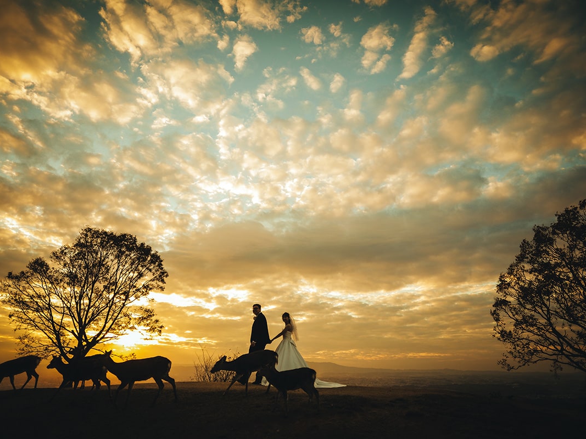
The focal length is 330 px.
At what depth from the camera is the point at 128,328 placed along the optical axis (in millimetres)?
25261

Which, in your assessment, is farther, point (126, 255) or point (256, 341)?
point (126, 255)

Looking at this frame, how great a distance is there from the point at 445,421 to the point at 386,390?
5534mm

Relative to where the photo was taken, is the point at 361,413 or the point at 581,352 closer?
the point at 361,413

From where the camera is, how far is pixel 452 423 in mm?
9955

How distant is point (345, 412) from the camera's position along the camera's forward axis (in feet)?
35.2

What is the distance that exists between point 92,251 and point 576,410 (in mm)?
28615

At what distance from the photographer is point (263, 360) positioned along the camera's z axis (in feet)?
44.3

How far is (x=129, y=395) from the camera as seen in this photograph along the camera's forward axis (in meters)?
12.9

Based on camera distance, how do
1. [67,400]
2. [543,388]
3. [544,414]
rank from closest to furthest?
[544,414] < [67,400] < [543,388]

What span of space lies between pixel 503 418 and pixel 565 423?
1.57 meters

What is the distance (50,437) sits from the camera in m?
10.0

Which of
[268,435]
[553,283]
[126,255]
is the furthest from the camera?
[126,255]

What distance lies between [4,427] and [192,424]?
6.27 metres

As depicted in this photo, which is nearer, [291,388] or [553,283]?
[291,388]

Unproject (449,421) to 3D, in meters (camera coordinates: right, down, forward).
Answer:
(4.69, 6.09, 10.15)

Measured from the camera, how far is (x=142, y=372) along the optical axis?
41.9ft

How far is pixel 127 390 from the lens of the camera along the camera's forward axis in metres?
14.2

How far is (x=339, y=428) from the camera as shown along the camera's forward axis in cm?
957

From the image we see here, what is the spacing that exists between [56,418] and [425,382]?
82097mm

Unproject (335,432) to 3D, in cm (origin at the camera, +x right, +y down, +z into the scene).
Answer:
(118, 596, 933)

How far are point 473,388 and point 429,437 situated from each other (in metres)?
49.5

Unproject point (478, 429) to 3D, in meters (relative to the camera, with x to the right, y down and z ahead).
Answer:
(5.14, 5.86, 9.41)
